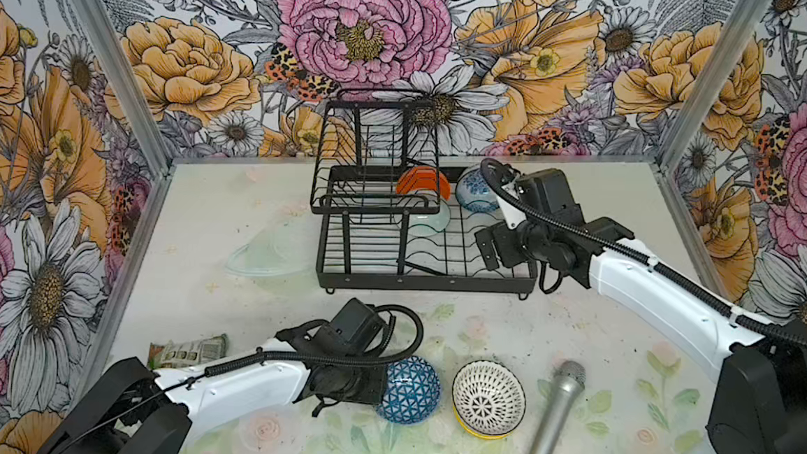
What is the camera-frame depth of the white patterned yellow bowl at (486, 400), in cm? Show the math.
Actual span ≈ 11.2 cm
Edge pixels: (459, 373), (513, 426)
Apparent span = sqrt((513 - 459)^2 + (426 - 373)^2) = 76 px
Focal length ≈ 530 px
Depth = focal length * actual span / apparent span = 530 * 11.2 / 76 = 78.1 cm
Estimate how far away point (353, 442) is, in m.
0.840
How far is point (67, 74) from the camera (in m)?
0.920
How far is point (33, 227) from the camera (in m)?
0.830
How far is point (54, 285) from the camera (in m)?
0.882
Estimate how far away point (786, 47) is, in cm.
90.9
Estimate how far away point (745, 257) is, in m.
1.014
